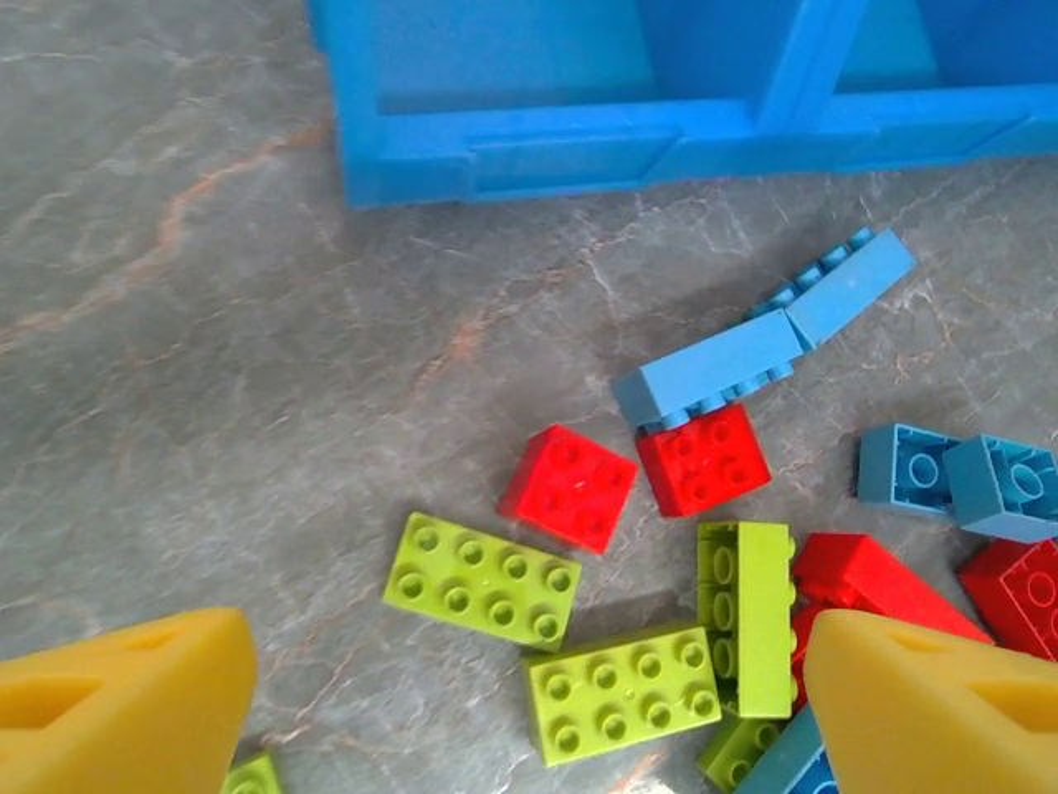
Q: To start with the leftmost of the two items in the image, which should the arm pick up, the long blue brick at (688, 384) or the green brick at (457, 574)?
(A) the green brick (B) the long blue brick
A: A
Q: Measuring horizontal pixel position from the image's left edge, is the yellow-green lego at (748, 594) nearer to that edge than the green brick at (457, 574)?
(A) no (B) yes
A: A
Q: If the photo is trimmed a little at a time from the bottom, which of the long blue brick at (688, 384) or the yellow-green lego at (748, 594) gets cut off first?
(A) the long blue brick (B) the yellow-green lego
A: B
